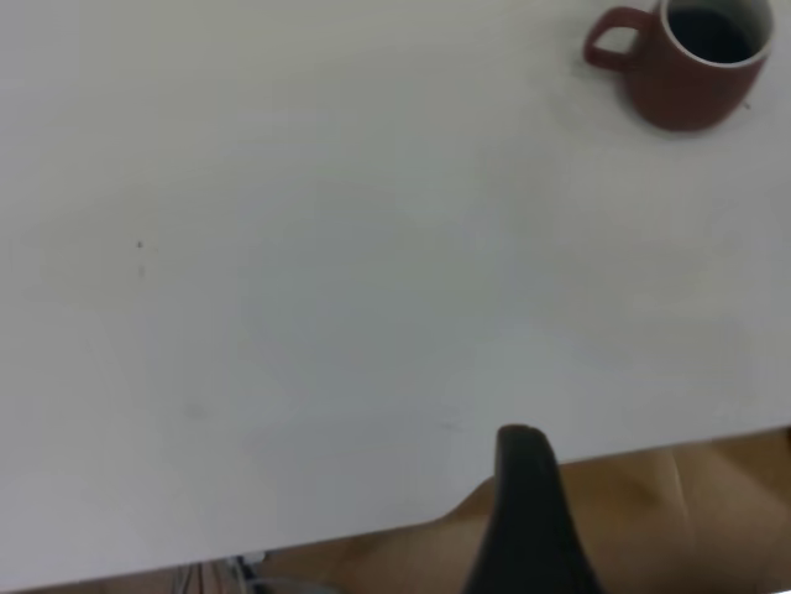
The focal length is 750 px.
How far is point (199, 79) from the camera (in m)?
0.605
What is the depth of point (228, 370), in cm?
54.0
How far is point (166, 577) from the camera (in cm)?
55.7
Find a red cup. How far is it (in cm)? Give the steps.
Position in the image: (686, 62)
Edges: (591, 65), (764, 65)
Size in the image = 764 - 591 = 173 px
Physical size ≈ 12.6 cm
Depth = focal length × physical size / size in the image = 750 × 12.6 / 173 = 54.6 cm
